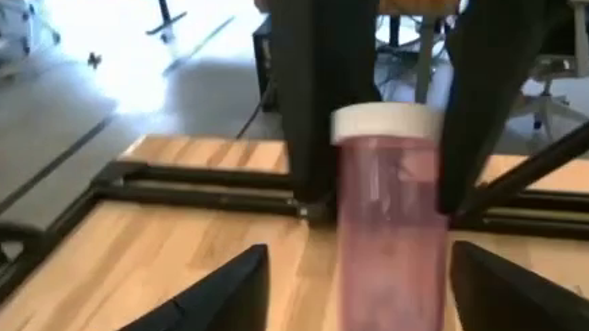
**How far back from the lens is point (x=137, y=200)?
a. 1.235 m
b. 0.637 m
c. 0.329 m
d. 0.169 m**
b

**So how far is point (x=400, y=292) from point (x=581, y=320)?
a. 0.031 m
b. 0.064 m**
a

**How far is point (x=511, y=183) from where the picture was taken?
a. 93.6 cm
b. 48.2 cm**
b

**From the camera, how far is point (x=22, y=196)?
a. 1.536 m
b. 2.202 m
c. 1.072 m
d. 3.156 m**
b

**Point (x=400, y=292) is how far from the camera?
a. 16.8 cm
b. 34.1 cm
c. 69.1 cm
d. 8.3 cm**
d

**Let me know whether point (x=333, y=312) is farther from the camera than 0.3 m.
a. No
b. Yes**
b

